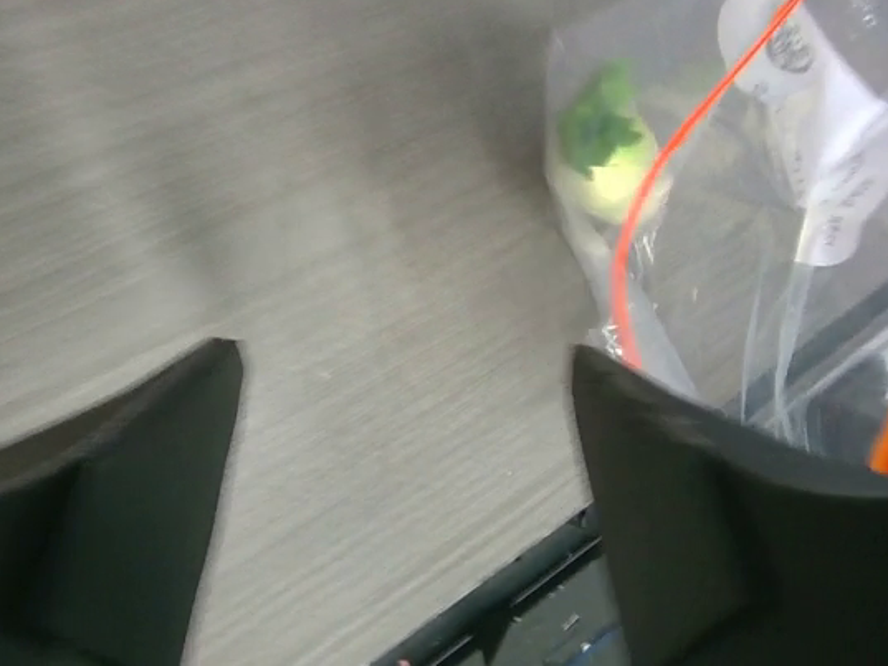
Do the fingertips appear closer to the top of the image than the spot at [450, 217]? No.
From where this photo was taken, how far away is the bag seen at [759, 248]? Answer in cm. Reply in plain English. 50.5 cm, roughly.
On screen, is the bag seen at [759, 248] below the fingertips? No.
